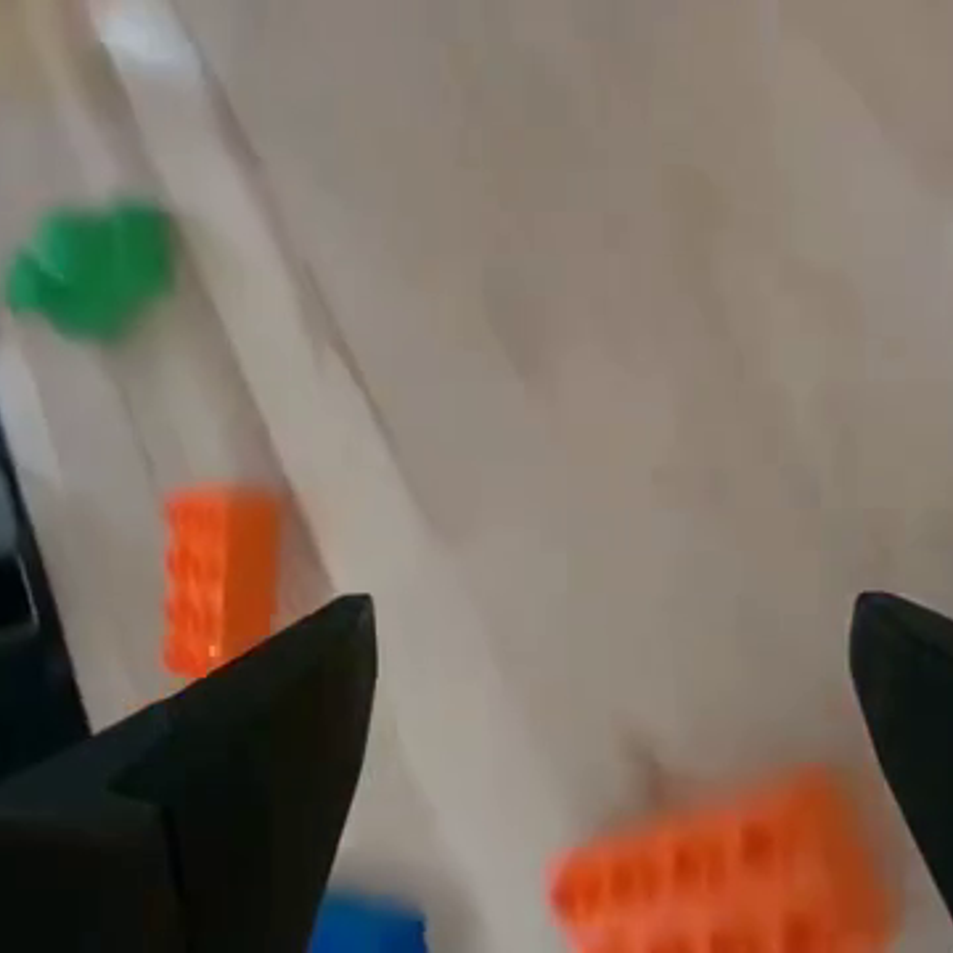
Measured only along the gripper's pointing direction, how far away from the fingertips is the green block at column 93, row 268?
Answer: approximately 21.1 cm
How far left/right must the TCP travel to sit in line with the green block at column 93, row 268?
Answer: 16.3 cm left
